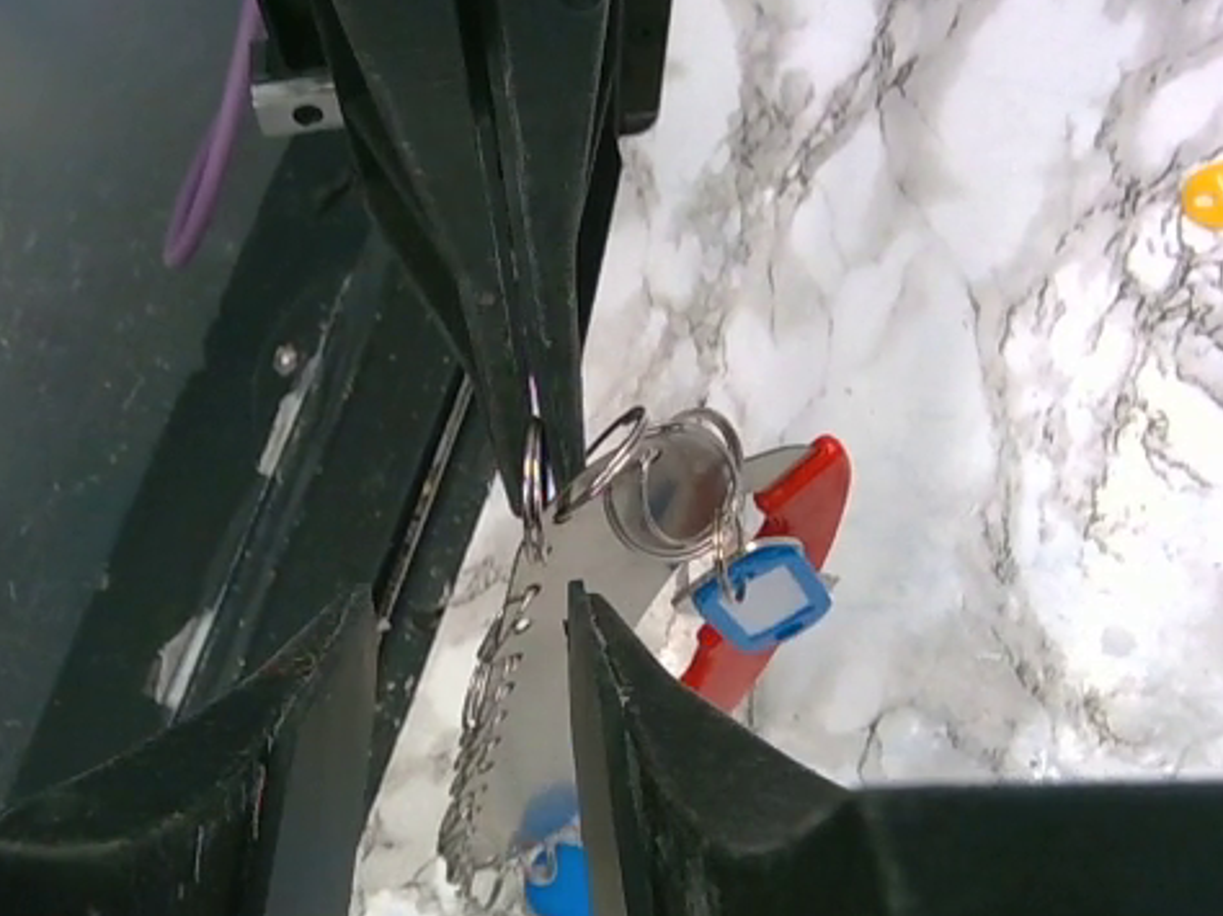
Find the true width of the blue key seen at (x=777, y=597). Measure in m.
0.02 m

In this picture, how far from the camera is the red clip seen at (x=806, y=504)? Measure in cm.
19 cm

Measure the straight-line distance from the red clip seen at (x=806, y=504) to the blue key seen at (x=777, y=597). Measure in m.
0.02 m

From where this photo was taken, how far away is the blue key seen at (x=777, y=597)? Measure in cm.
18 cm

